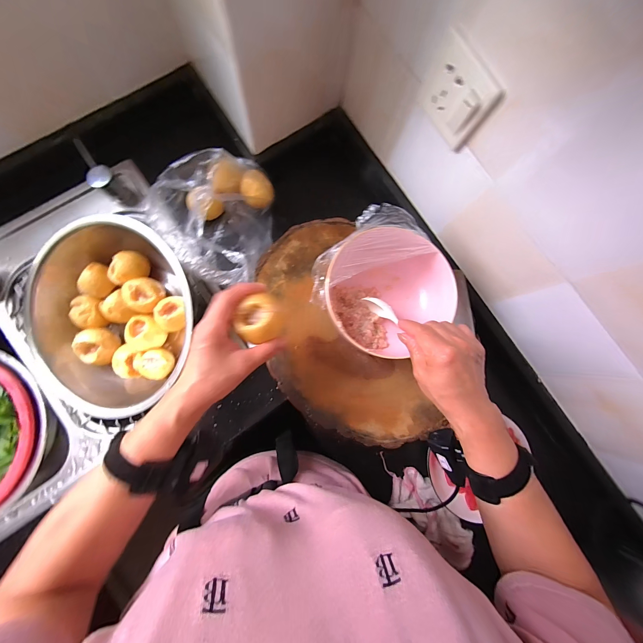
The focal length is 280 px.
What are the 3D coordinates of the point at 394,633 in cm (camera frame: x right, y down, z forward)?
(4.3, 18.5, 16.6)

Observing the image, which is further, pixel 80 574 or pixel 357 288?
pixel 357 288

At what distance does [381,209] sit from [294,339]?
239 millimetres

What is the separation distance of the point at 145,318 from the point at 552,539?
24.14 inches

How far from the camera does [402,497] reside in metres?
0.481

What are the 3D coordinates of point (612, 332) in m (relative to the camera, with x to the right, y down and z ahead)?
(0.341, 0.013, 0.329)

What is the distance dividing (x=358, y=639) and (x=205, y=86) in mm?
728

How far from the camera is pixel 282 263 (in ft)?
1.475

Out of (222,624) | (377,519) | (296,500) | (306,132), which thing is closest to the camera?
(222,624)

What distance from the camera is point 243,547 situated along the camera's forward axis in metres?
0.202

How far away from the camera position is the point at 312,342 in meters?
0.438

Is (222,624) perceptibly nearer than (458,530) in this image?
Yes

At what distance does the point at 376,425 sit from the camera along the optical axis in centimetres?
43.0

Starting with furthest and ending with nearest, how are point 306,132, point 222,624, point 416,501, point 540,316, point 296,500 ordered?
point 306,132 → point 416,501 → point 540,316 → point 296,500 → point 222,624

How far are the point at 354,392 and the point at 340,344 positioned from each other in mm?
77

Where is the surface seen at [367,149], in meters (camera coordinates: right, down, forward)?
(0.084, -0.313, 0.509)

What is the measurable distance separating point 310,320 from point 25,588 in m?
0.375

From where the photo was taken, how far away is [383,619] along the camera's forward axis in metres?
0.172

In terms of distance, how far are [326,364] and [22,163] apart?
592 mm

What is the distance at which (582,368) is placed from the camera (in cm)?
40.5

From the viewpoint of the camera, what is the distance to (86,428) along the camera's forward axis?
1.568 ft

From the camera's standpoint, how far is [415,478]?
18.98 inches

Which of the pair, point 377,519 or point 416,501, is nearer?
point 377,519
